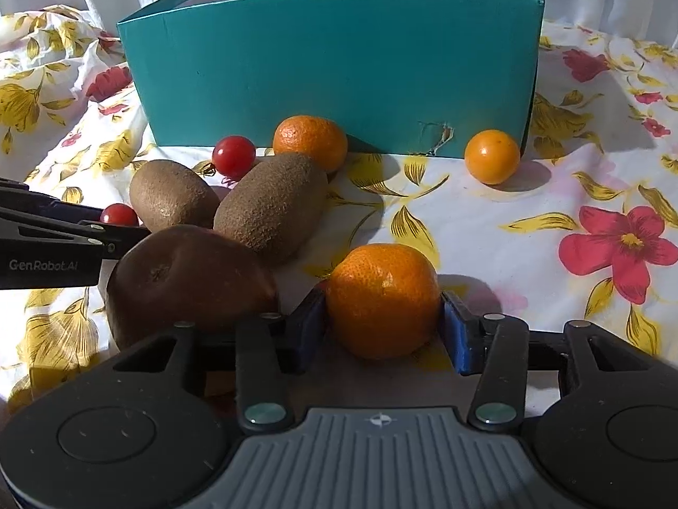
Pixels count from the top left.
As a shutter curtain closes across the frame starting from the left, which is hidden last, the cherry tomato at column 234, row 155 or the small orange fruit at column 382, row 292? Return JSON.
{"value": "the small orange fruit"}

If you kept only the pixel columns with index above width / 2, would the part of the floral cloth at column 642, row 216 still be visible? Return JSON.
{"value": "yes"}

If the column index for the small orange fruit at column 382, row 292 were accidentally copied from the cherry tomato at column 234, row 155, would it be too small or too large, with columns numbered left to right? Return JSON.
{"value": "too small"}

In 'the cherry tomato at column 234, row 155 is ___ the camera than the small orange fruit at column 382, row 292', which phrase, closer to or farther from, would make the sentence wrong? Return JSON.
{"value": "closer to"}

